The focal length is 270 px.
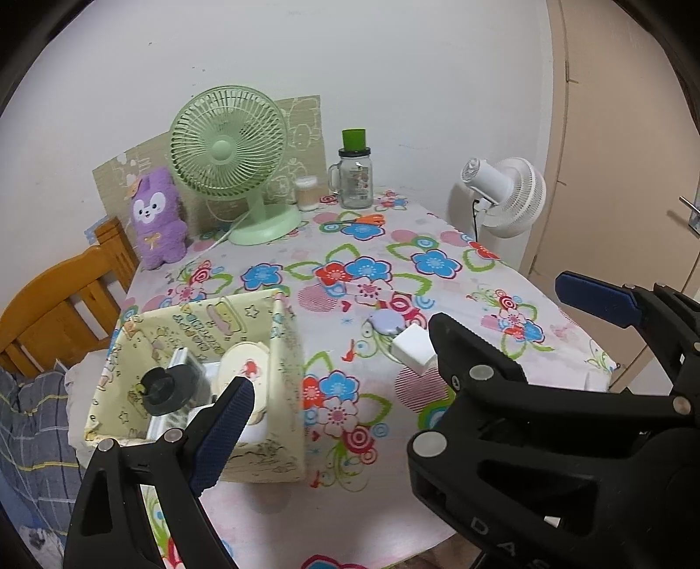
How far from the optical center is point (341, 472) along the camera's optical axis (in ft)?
0.678

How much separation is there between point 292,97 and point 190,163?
1.031 feet

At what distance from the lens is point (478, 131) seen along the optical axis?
0.716 meters

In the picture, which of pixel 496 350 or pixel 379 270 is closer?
pixel 496 350

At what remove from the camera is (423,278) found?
39.6 centimetres

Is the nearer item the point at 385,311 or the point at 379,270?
the point at 385,311

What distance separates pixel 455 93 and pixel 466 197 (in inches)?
15.83

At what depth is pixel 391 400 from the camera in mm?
259

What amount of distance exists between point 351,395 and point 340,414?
0.024 metres

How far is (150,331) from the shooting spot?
243 millimetres

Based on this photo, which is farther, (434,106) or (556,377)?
(434,106)

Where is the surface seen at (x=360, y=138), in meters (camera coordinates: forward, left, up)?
(0.495, -0.016, 0.357)

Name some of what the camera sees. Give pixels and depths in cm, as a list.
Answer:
- yellow fabric box (287, 350): 21.3 cm
- cube (411, 352): 27.1 cm
- cream round case (243, 368): 24.3 cm

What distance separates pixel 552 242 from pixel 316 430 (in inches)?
53.61

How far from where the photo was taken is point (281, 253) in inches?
18.75

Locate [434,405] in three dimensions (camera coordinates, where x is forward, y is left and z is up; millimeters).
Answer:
(250, -83, -101)

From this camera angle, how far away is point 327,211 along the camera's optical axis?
23.71 inches

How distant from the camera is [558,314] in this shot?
1.047ft
